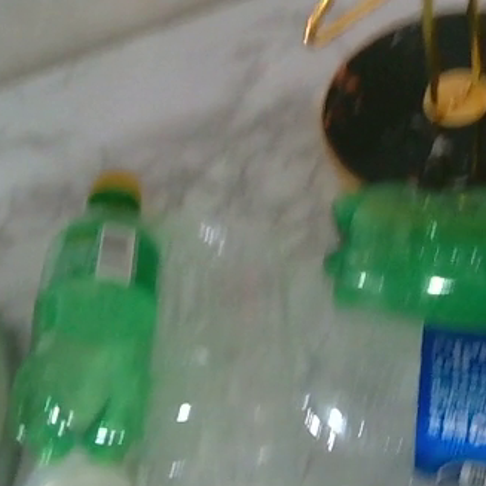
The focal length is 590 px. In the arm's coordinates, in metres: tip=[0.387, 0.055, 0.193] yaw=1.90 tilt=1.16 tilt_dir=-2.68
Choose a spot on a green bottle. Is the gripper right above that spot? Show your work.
Green bottle: pixel (83, 333)
Spot straight below the gripper: below the image
Error right in the image ≈ -0.125 m
Error up in the image ≈ 0.086 m
Image right, in the arm's axes = (cos(yaw), sin(yaw)) = (cos(1.90), sin(1.90)) = (-0.323, 0.946)
Image up, in the arm's axes = (-sin(yaw), cos(yaw)) = (-0.946, -0.323)
Move = error right * image right + error up * image up = -0.125 * (-0.323, 0.946) + 0.086 * (-0.946, -0.323) = (-0.041, -0.146) m
Goal = tip + move = (0.387, 0.055) + (-0.041, -0.146) = (0.346, -0.091) m
Distance to move = sqrt((-0.041)^2 + (-0.146)^2) = 0.152 m
Lined up (within 0.02 m)? 0.152 >= 0.02, so no
